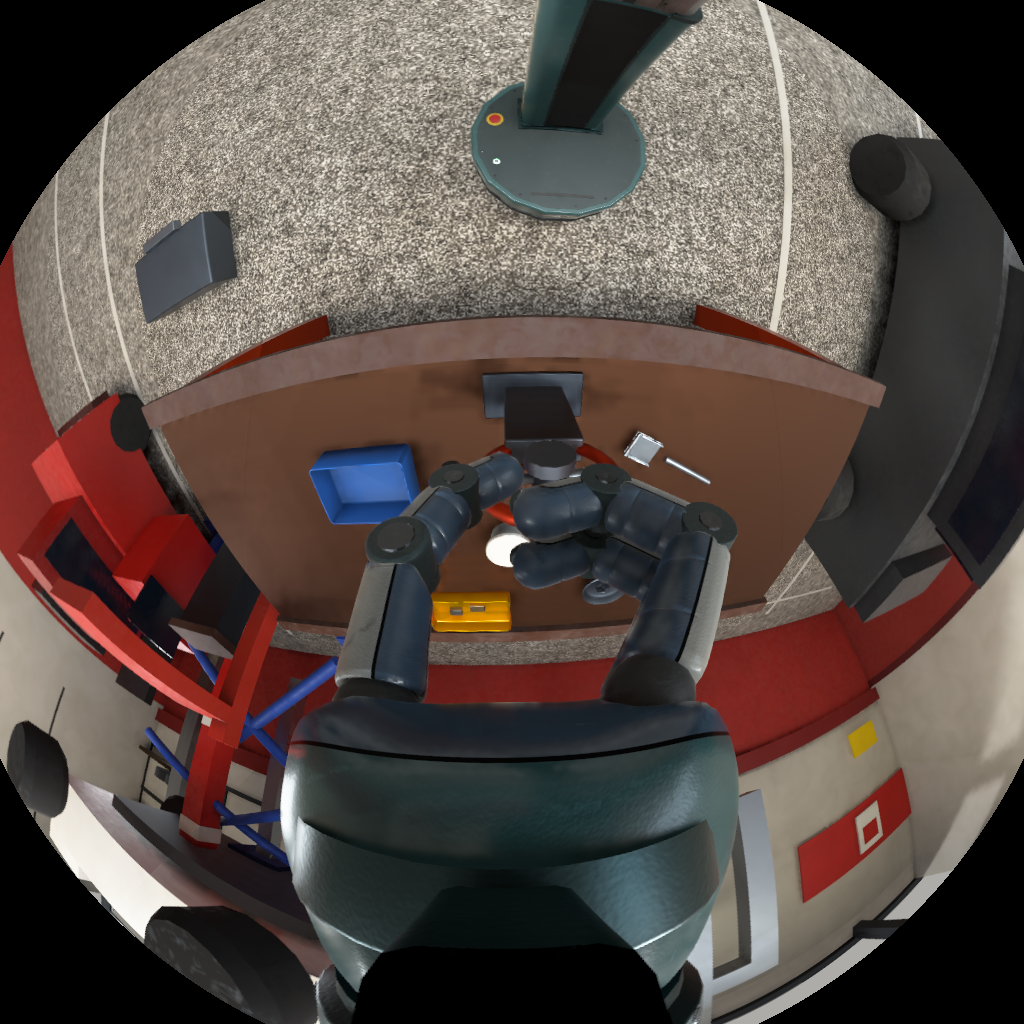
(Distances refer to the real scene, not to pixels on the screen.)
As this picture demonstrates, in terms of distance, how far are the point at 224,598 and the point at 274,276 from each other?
1385 mm

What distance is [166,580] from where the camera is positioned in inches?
43.29

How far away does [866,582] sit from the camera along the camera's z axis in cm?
114.2

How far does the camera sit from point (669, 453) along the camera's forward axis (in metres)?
0.591

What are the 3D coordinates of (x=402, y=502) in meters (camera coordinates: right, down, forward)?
(-0.213, -0.019, 0.644)

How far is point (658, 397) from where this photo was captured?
0.518 meters

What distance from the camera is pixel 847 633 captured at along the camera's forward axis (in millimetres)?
2727

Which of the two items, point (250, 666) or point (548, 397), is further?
point (250, 666)

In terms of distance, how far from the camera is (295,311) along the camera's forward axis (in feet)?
3.462

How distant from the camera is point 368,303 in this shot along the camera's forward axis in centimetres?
108.4

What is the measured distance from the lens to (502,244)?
0.969m

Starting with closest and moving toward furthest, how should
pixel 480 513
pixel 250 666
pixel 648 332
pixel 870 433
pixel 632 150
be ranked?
pixel 480 513
pixel 648 332
pixel 632 150
pixel 250 666
pixel 870 433

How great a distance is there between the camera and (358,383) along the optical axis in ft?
1.610

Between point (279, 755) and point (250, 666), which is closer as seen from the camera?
point (250, 666)

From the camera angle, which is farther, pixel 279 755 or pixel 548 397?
pixel 279 755

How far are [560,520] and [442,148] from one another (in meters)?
1.437

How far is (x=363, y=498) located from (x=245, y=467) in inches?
11.54

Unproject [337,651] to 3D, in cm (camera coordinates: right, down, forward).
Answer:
(-178.9, 143.0, 300.0)

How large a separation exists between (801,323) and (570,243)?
3.905 feet

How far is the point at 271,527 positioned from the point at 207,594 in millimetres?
957

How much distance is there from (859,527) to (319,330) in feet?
9.293

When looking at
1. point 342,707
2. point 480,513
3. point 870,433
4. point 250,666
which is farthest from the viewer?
point 870,433

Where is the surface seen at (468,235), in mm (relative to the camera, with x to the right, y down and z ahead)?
(-156, -990, 941)
